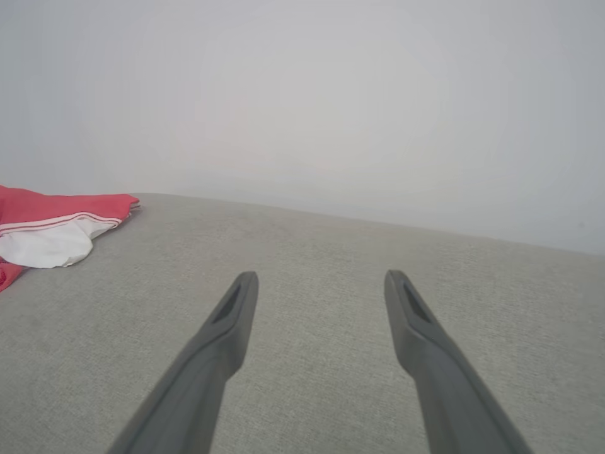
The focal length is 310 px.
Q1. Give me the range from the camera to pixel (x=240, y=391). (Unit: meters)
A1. Its depth is about 0.235 meters.

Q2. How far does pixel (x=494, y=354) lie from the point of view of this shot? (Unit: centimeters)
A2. I'd say 23.4 centimeters.

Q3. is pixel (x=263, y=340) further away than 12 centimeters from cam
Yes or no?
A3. Yes.

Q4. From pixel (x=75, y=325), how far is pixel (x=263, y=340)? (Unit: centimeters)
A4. About 19.8 centimeters apart.

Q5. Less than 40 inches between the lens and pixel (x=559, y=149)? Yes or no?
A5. Yes.

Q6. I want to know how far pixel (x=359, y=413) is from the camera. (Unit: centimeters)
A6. I'd say 21.1 centimeters.

